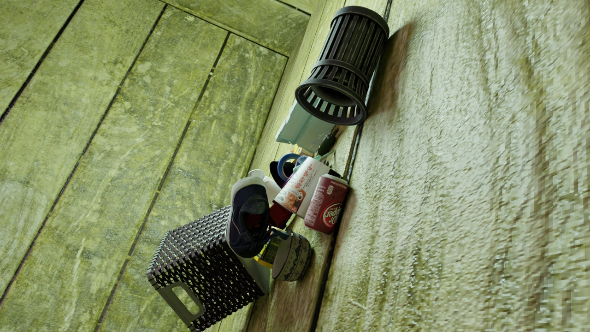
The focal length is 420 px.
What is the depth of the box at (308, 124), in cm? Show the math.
Opposite edges: (284, 119), (322, 142)
Actual span ~ 12.4 cm
Span in pixels = sqrt((322 - 284)**2 + (142 - 119)**2) = 44 px
Depth = focal length * actual span / span in pixels = 420 * 12.4 / 44 = 118.4 cm
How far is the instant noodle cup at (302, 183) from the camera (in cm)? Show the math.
Opposite edges: (324, 163), (285, 208)
Actual span ~ 13.2 cm
Span in pixels = sqrt((324 - 285)**2 + (208 - 163)**2) = 60 px
Depth = focal length * actual span / span in pixels = 420 * 13.2 / 60 = 92.4 cm
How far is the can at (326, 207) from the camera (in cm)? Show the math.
Opposite edges: (336, 176), (316, 230)
Actual span ~ 11.6 cm
Span in pixels = sqrt((336 - 316)**2 + (230 - 176)**2) = 58 px
Depth = focal length * actual span / span in pixels = 420 * 11.6 / 58 = 84.0 cm
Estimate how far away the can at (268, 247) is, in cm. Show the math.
Opposite edges: (279, 228), (262, 265)
Actual span ~ 11.0 cm
Span in pixels = sqrt((279 - 262)**2 + (265 - 228)**2) = 41 px
Depth = focal length * actual span / span in pixels = 420 * 11.0 / 41 = 112.7 cm
